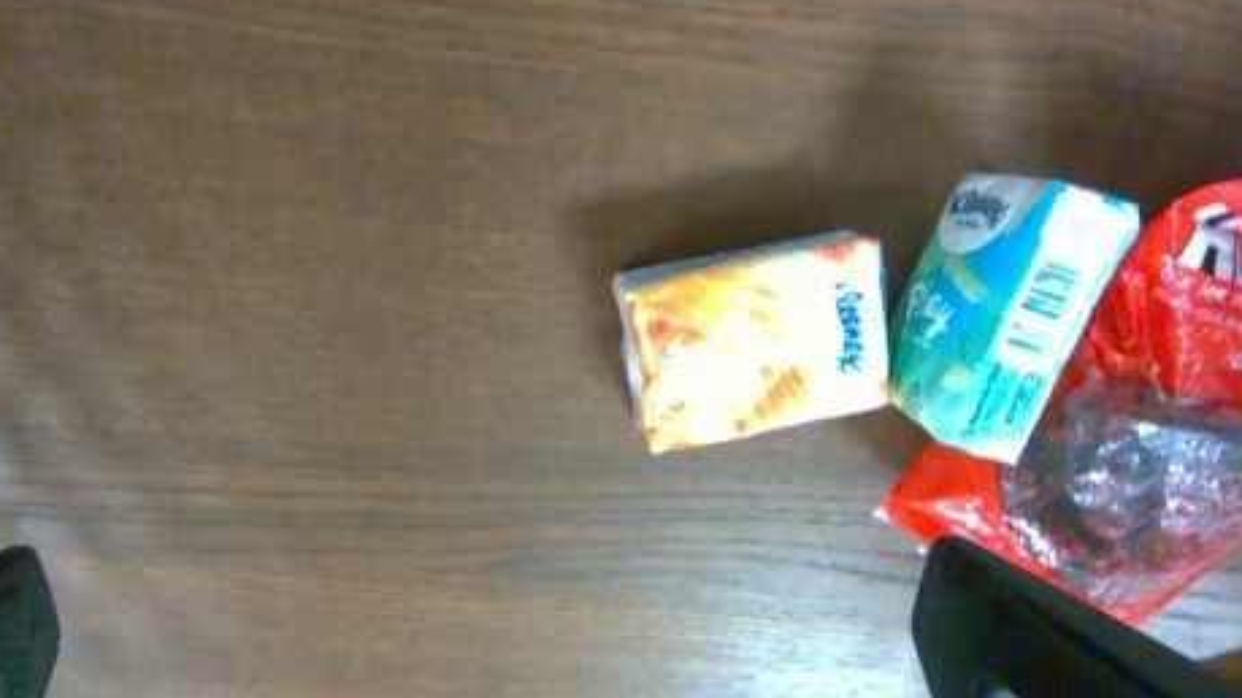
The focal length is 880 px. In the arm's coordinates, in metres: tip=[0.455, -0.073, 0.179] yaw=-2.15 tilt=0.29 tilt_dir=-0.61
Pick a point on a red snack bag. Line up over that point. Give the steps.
Red snack bag: pixel (1197, 426)
Spot straight below the gripper: (484, 286)
Offset right in the image: about 0.207 m
Offset up in the image: about -0.033 m
Image right, in the arm's axes = (cos(yaw), sin(yaw)) = (cos(-2.15), sin(-2.15)) = (-0.547, -0.837)
Image up, in the arm's axes = (-sin(yaw), cos(yaw)) = (0.837, -0.547)
Move = offset right * image right + offset up * image up = 0.207 * (-0.547, -0.837) + (-0.033) * (0.837, -0.547) = (-0.141, -0.155) m
New position = tip + move = (0.455, -0.073) + (-0.141, -0.155) = (0.314, -0.228) m
Length of the move = sqrt((-0.141)^2 + (-0.155)^2) = 0.210 m
Lined up to begin with (within 0.02 m)? 0.210 >= 0.02, so no
